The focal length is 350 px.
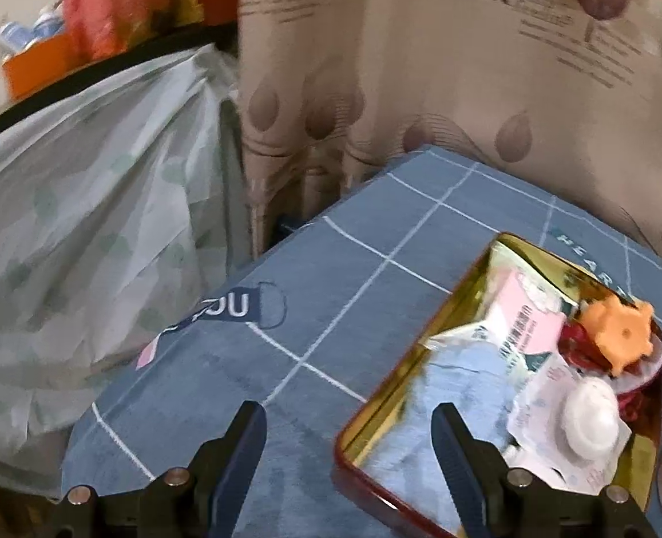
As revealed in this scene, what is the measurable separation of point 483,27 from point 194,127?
487mm

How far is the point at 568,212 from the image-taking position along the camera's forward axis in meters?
0.397

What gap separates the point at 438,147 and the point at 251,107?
0.293m

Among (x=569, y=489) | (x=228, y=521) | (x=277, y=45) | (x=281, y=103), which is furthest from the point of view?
(x=281, y=103)

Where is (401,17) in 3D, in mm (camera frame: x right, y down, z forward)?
(89, -347, 382)

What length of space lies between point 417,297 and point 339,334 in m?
0.075

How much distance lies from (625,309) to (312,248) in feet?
0.832

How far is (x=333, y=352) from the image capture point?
0.776ft

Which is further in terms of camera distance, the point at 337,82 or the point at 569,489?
the point at 337,82

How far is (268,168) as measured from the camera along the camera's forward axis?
1.942 feet

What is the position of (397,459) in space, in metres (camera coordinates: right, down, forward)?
(0.032, 0.092, 0.150)

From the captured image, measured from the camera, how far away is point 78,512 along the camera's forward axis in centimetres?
4.9

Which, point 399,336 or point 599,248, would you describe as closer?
point 399,336

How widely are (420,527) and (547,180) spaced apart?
0.479 metres

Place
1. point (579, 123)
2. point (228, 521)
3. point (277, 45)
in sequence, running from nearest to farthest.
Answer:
point (228, 521), point (579, 123), point (277, 45)

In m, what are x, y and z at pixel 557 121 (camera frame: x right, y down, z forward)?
(0.297, -0.209, 0.371)

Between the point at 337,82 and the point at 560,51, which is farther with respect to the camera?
the point at 337,82

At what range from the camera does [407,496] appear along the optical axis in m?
0.133

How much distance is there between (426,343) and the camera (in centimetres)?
19.9

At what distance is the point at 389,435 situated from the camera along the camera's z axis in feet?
0.546

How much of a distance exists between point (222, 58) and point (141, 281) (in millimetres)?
449

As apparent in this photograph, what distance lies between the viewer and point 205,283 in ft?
2.274

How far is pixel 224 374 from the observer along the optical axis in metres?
0.217
